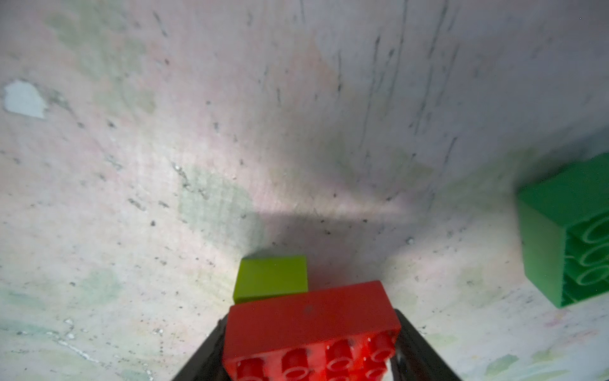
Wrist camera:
- depth separation point 231,109 to point 430,232: 0.033 metres
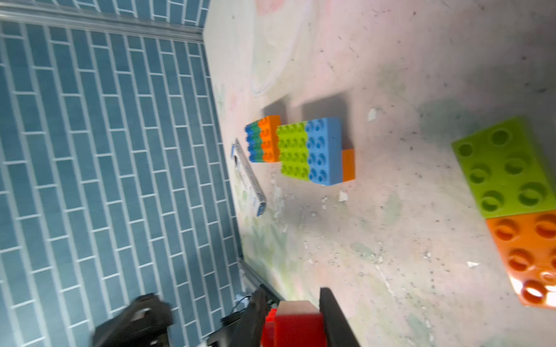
- depth separation point 505,185 to point 185,235: 0.584 metres
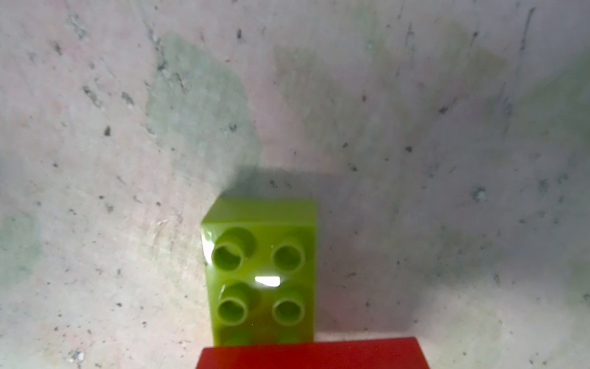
- depth separation point 178,59 to point 141,342: 0.028 metres
